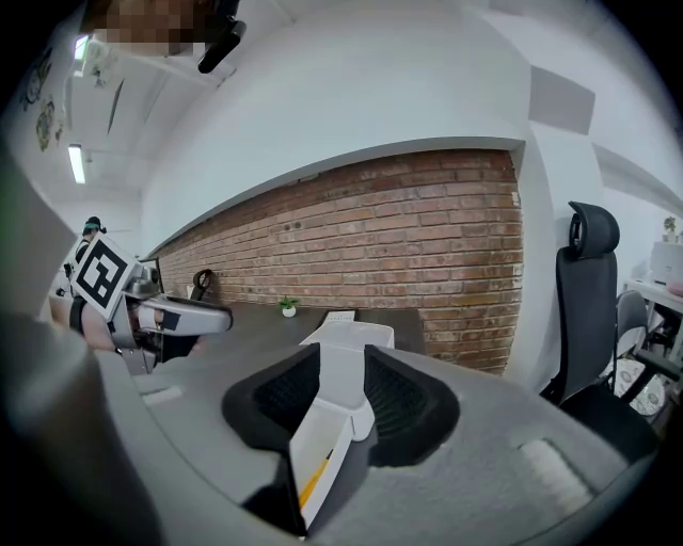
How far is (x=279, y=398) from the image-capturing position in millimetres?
65

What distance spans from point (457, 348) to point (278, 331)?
805 mm

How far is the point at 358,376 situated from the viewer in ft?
0.82

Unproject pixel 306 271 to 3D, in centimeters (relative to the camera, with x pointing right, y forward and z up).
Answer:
(-18.1, 82.2, -1.4)

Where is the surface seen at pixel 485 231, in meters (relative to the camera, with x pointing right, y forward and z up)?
(0.581, 0.521, 0.149)

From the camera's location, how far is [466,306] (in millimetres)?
585

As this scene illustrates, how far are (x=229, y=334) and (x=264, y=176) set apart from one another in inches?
28.88

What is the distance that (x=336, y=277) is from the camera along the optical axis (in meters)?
0.77

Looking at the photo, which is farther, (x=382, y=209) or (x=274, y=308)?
(x=274, y=308)

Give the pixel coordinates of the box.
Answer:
(320, 447)

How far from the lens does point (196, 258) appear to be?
4.065 feet

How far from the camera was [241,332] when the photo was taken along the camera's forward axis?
591mm

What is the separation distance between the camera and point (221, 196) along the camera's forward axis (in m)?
0.81

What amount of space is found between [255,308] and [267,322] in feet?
0.87

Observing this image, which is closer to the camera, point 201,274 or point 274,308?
point 274,308

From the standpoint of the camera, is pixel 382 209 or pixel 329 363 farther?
pixel 382 209

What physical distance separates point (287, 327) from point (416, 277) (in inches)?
22.66

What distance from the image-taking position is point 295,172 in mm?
637
